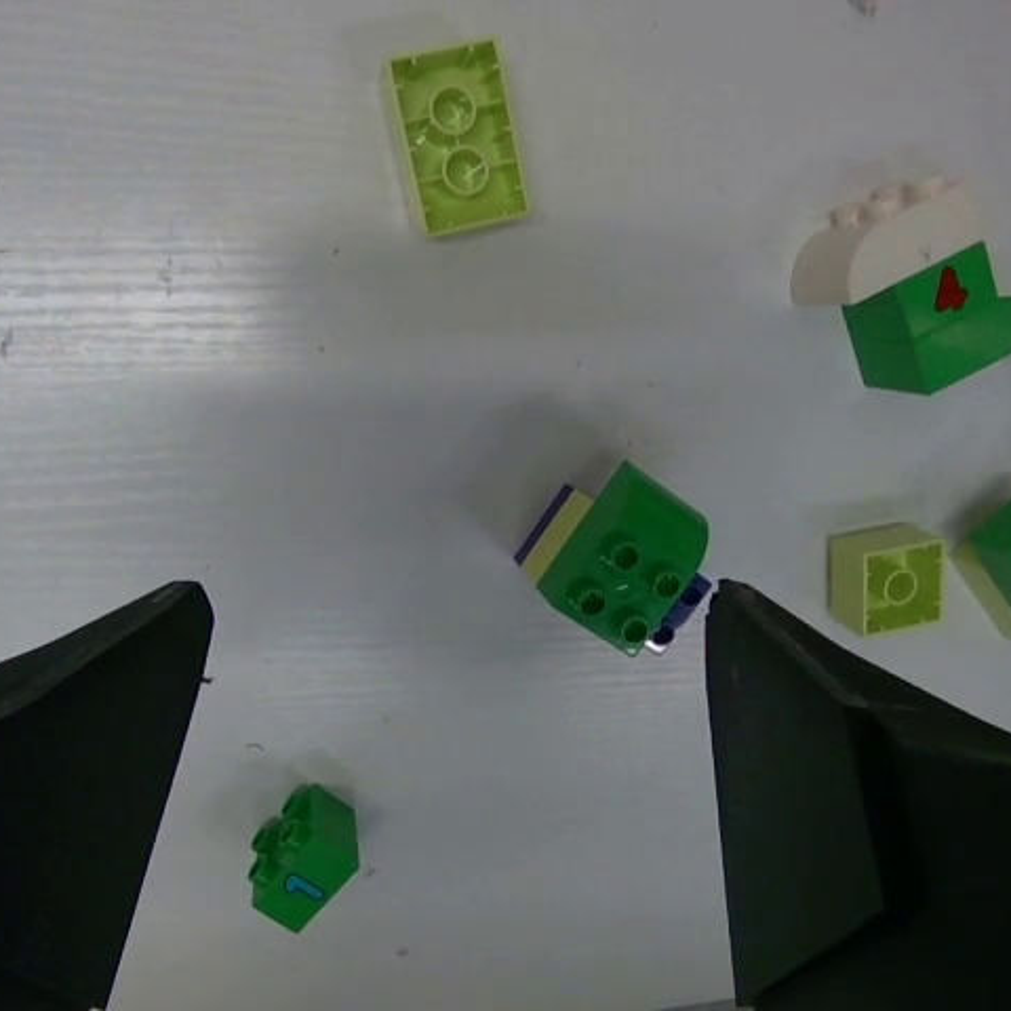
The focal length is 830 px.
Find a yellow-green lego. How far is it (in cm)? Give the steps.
Location: (887, 588)
Edges: (831, 581), (943, 576)
Size in the image = sqrt((943 - 831)^2 + (581 - 576)^2) = 112 px
True size ≈ 3.7 cm
Depth = focal length * true size / size in the image = 830 * 3.7 / 112 = 27.4 cm
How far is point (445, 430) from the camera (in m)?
0.27
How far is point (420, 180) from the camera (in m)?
0.23
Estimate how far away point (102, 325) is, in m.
0.24
